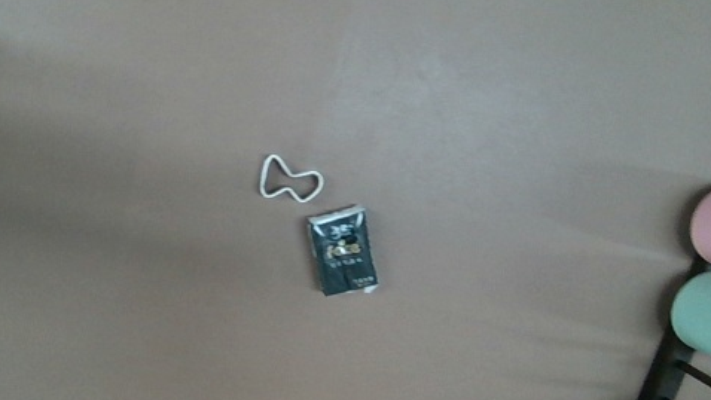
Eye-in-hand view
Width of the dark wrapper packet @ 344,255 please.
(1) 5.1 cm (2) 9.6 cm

1

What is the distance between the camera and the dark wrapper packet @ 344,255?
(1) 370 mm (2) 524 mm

2

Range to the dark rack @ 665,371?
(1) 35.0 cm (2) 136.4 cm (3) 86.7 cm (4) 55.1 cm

4

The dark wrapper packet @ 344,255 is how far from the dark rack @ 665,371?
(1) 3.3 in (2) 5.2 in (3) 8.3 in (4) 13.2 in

4

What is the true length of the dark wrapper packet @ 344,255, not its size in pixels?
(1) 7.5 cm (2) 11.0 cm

1

